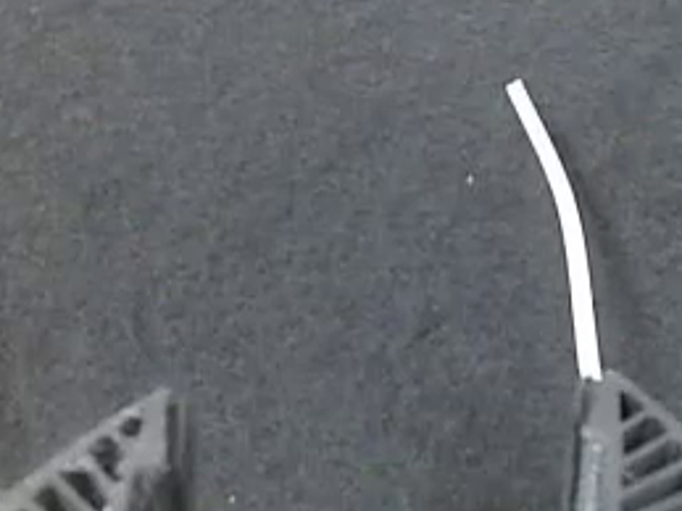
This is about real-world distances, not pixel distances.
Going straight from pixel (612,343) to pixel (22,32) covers 149 mm.
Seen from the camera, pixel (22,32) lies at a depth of 270 mm.
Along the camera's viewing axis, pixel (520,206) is 231 mm out.
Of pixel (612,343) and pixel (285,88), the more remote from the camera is pixel (285,88).
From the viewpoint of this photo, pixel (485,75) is 252 mm away.
